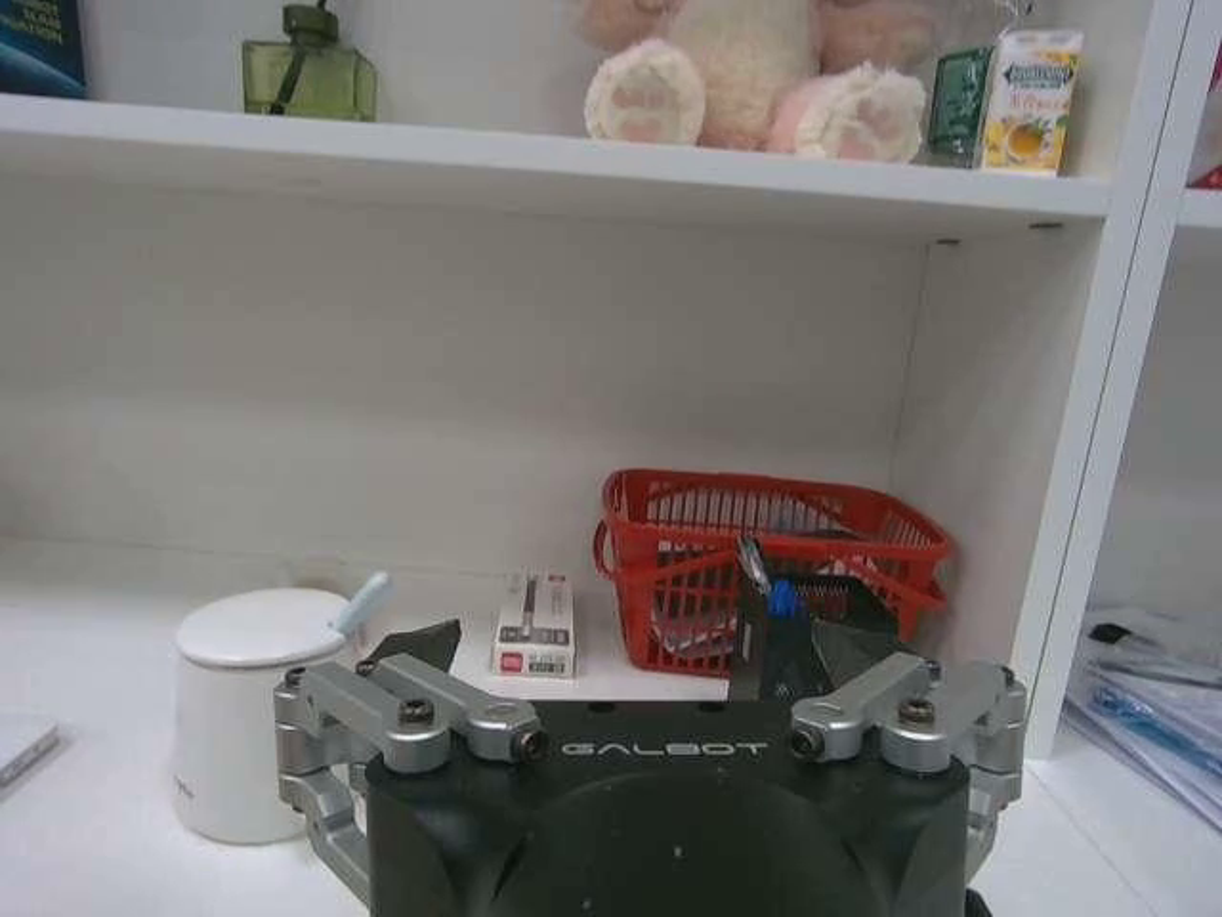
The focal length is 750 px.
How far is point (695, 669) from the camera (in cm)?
52.3
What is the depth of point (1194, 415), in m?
0.638
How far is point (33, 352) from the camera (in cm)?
64.8
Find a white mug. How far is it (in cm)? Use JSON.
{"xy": [239, 644], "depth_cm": 33.3}
